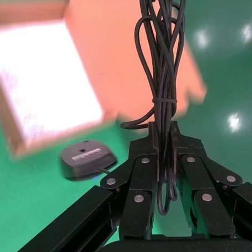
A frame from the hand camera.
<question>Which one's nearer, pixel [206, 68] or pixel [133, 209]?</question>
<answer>pixel [133, 209]</answer>
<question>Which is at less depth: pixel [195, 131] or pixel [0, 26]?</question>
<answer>pixel [0, 26]</answer>
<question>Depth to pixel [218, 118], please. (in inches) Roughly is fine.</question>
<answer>26 inches</answer>
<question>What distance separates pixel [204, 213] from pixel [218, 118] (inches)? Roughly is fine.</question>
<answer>25 inches</answer>
